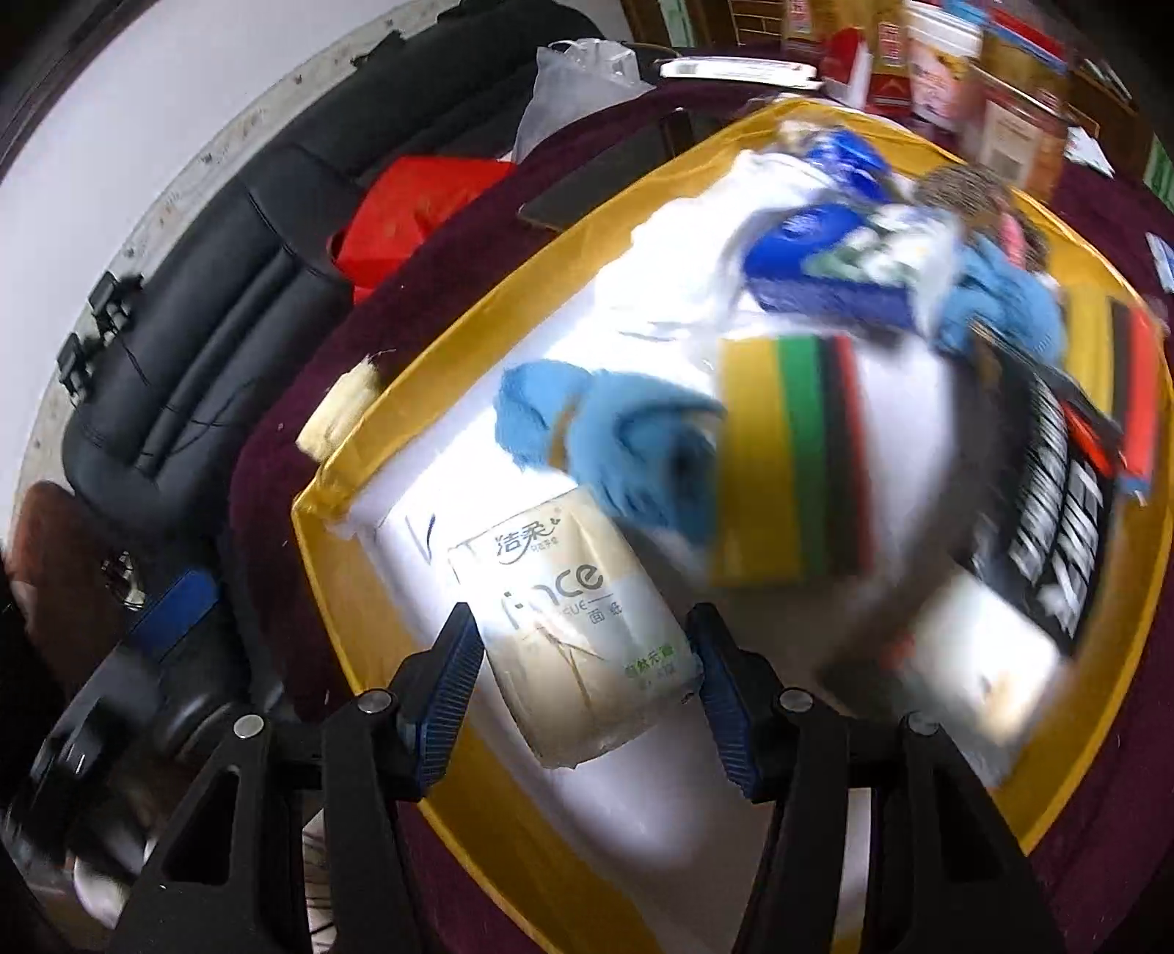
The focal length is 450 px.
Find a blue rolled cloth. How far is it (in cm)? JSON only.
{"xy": [602, 448], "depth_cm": 12.5}
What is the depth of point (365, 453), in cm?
14.9
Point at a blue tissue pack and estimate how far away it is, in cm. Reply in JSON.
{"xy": [830, 272], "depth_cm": 11.3}
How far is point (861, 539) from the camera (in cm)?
10.3
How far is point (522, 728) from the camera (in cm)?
10.0
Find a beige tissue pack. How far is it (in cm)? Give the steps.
Pixel: (580, 624)
Endpoints: (490, 668), (654, 587)
Size in pixels = √((654 − 490)² + (668 − 587)²) = 183 px
Actual size ≈ 4.6 cm
Distance from the camera = focal length × actual size / size in pixels = 450 × 4.6 / 183 = 11.3 cm
